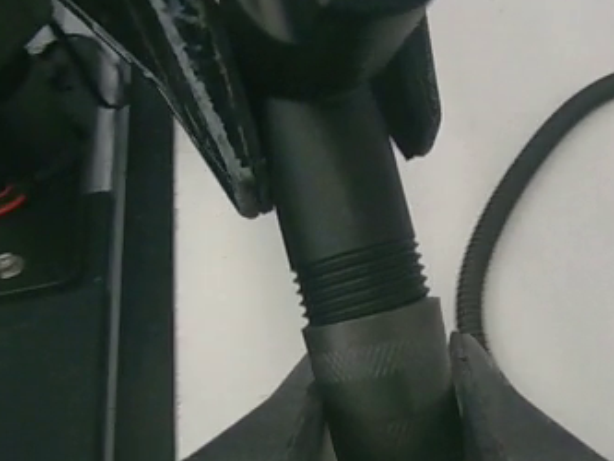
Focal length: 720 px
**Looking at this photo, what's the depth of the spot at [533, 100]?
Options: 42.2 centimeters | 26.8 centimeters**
42.2 centimeters

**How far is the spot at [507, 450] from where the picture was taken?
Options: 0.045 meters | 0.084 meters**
0.084 meters

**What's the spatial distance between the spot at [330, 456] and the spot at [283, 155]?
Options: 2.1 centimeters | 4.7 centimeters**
4.7 centimeters

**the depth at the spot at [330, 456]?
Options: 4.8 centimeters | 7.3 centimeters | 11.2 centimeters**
11.2 centimeters

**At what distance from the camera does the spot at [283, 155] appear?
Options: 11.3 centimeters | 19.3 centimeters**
11.3 centimeters

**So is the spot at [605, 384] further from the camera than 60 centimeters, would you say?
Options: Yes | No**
No

